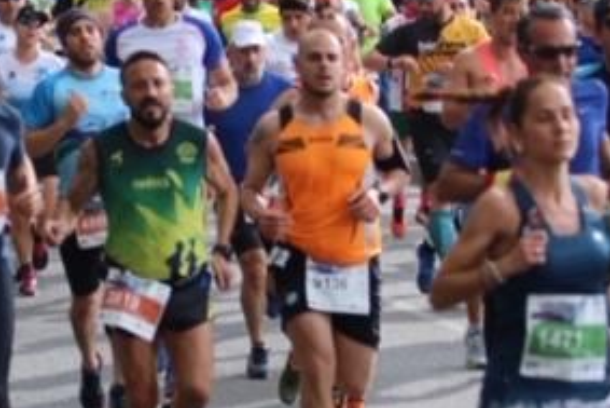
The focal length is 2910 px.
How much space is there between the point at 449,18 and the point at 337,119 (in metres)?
5.24

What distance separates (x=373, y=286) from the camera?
35.1 ft

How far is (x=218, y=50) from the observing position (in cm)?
1423

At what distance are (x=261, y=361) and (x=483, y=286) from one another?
602cm

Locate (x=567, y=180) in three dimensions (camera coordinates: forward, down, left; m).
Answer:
(7.87, -0.06, -0.71)

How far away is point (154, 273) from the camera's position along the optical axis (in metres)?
10.2

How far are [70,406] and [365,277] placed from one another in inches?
108

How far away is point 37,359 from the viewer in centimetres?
1435

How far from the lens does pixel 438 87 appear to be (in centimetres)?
1514

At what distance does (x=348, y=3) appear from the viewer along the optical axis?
19177 mm

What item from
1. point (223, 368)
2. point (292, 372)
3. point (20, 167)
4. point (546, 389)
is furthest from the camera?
point (223, 368)

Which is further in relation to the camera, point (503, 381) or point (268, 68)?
point (268, 68)

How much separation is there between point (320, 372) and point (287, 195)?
78 centimetres

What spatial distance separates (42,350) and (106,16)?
10.8ft

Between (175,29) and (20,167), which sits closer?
(20,167)

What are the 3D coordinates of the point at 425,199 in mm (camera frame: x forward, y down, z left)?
(16087, -24, -665)

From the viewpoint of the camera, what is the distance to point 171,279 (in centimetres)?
1020

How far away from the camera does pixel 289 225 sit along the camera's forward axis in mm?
10712

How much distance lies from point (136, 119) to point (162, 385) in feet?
8.69

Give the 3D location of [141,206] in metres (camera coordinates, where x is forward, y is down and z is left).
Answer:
(10.29, 0.01, 0.58)

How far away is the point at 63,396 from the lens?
13258 mm

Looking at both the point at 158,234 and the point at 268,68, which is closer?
the point at 158,234

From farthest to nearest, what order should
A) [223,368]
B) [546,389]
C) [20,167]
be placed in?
1. [223,368]
2. [20,167]
3. [546,389]
